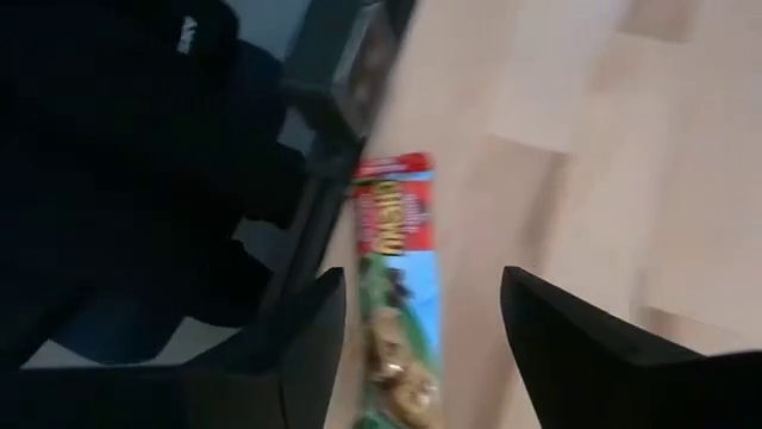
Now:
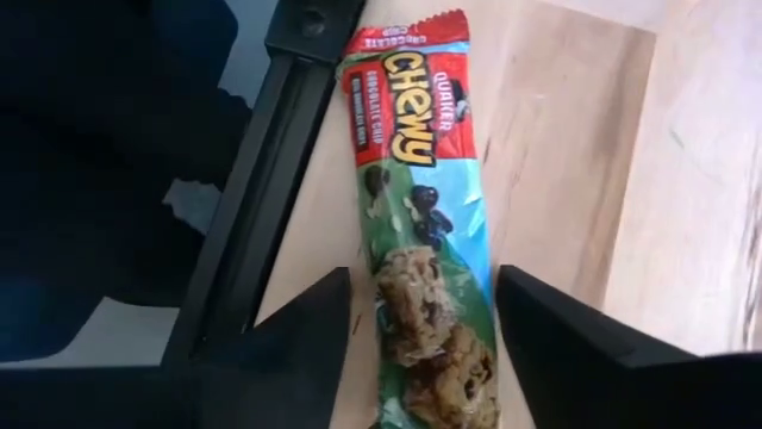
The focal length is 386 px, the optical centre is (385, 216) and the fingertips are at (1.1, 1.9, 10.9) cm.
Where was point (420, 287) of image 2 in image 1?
[386, 333]
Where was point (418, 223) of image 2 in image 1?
[390, 292]
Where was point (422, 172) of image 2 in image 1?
[394, 259]
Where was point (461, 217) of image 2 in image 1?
[421, 289]
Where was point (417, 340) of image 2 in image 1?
[381, 366]
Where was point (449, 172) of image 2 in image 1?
[413, 259]
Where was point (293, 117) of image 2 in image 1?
[320, 216]
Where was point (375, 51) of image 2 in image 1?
[372, 176]
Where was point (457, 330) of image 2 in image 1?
[411, 362]
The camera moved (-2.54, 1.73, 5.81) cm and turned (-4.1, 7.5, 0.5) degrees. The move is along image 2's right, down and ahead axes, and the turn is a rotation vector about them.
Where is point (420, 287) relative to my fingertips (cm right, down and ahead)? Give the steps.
Match in image 1: (386, 333)
Lens distortion: small
Corrected for the turn = (386, 333) rotated by (4.1, -7.5, -0.5) degrees = (337, 304)
Disparity in x = 337 - 420 = -83 px
Pixels from centre = 337 - 385 = -48 px
Depth = (focal length · move right - pixels from centre · move ahead) / disparity = (386 · (-2.54) - (-48) · 5.81) / (-83) = (-980.44 - (-278.88)) / (-83) = -701.56 / (-83) = 8.5 cm
Right of the camera = (x - centre x) · depth / focal length = (420 - 385) · 8.5 / 386 = 0.8 cm
Down from the camera = (y - centre y) · depth / focal length = (287 - 216) · 8.5 / 386 = 1.6 cm
From the fingertips = (right, down, depth) - fingertips = (0.8, 1.6, 8.5) - (1.1, 1.9, 10.9) = (-0.3, -0.3, -2.4) cm
Between the fingers? maybe
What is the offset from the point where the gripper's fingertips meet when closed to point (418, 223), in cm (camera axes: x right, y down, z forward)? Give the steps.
Match in image 1: (390, 292)
Lens distortion: small
Corrected for the turn = (390, 292) rotated by (4.1, -7.5, -0.5) degrees = (340, 264)
Disparity in x = 340 - 418 = -78 px
Pixels from centre = 340 - 385 = -45 px
Depth = (focal length · move right - pixels from centre · move ahead) / disparity = (386 · (-2.54) - (-45) · 5.81) / (-78) = (-980.44 - (-261.45)) / (-78) = -718.99 / (-78) = 9.2 cm
Right of the camera = (x - centre x) · depth / focal length = (418 - 385) · 9.2 / 386 = 0.8 cm
Down from the camera = (y - centre y) · depth / focal length = (223 - 216) · 9.2 / 386 = 0.2 cm
From the fingertips = (right, down, depth) - fingertips = (0.8, 0.2, 9.2) - (1.1, 1.9, 10.9) = (-0.3, -1.7, -1.7) cm
Between the fingers? no
